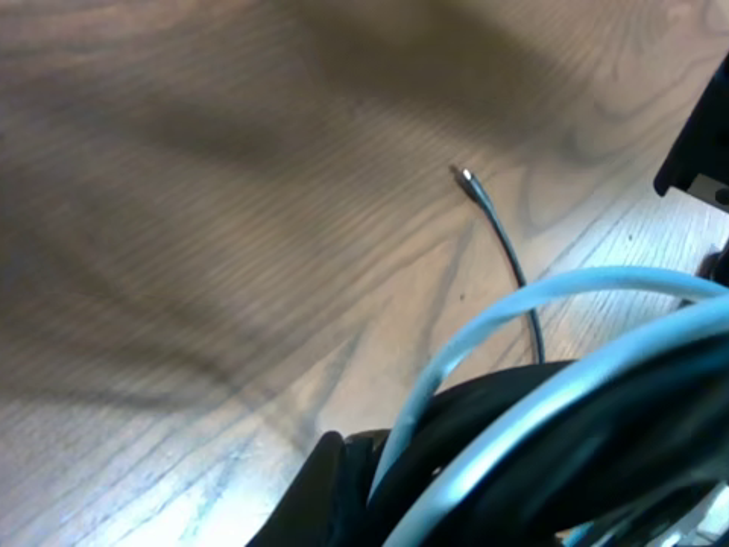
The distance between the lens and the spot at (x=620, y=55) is 18.9 inches.
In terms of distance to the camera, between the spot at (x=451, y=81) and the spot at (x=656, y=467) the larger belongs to the spot at (x=451, y=81).
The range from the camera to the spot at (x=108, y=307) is 8.6 inches.
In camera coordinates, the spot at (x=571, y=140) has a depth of 16.0 inches.
